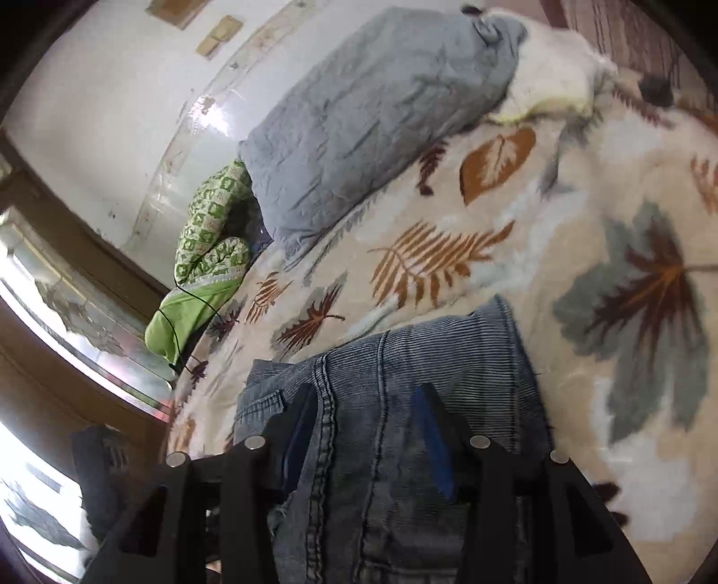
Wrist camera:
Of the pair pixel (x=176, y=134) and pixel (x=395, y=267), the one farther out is pixel (x=176, y=134).
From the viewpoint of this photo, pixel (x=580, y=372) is 11 cm away.
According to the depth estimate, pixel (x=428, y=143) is 39 cm from the camera.
